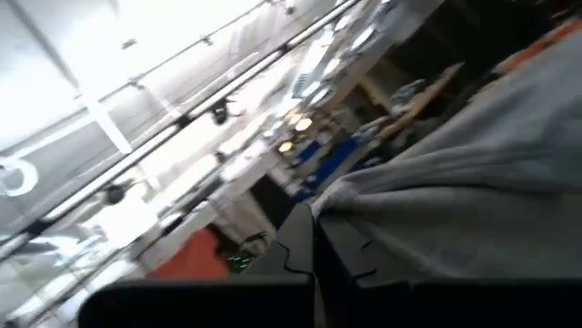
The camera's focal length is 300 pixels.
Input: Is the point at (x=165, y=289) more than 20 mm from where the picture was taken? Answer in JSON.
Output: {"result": true}
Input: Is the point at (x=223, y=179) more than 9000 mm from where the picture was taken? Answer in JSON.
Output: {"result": false}
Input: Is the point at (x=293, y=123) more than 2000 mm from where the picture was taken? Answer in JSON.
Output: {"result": true}
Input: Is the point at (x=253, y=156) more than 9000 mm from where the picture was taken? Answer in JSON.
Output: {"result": false}
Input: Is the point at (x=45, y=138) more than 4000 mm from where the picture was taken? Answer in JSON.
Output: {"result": false}
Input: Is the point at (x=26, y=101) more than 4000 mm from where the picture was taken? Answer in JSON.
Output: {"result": false}
